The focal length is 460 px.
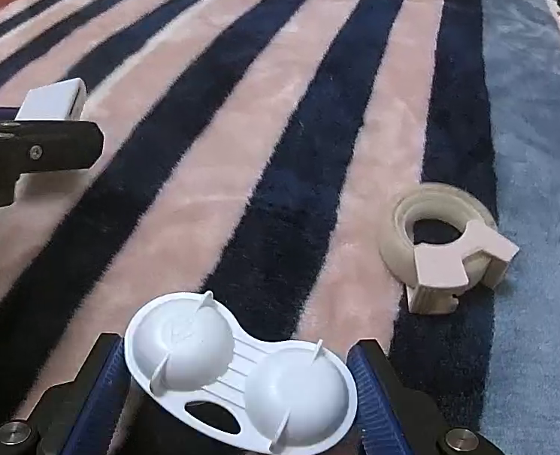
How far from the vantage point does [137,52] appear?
249 mm

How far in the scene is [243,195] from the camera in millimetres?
175

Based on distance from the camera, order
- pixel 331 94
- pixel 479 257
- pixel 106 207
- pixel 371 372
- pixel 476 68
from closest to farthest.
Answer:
pixel 371 372
pixel 479 257
pixel 106 207
pixel 331 94
pixel 476 68

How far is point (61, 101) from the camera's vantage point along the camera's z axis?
17.6 centimetres

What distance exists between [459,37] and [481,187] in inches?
5.79

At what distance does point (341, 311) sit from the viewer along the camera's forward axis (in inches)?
5.66

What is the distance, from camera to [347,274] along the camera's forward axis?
0.502ft

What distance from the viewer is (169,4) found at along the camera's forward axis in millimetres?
302

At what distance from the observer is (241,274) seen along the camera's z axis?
0.498 feet

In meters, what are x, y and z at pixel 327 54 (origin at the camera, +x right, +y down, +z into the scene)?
(0.028, -0.097, 0.247)

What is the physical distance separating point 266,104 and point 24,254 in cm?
12.7

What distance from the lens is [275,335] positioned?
138 millimetres

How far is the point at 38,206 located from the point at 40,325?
5.7 centimetres

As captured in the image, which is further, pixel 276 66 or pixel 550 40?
pixel 550 40

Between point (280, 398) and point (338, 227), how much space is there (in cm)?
7.9

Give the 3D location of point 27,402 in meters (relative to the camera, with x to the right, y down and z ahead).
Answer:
(-0.075, 0.053, 0.117)

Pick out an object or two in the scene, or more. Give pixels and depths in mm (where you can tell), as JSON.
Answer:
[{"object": "pink dispenser", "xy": [446, 246]}, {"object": "white two-dome plastic tray", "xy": [245, 378], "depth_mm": 108}, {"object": "hub", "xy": [53, 102], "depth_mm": 176}]

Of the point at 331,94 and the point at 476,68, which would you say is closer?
the point at 331,94
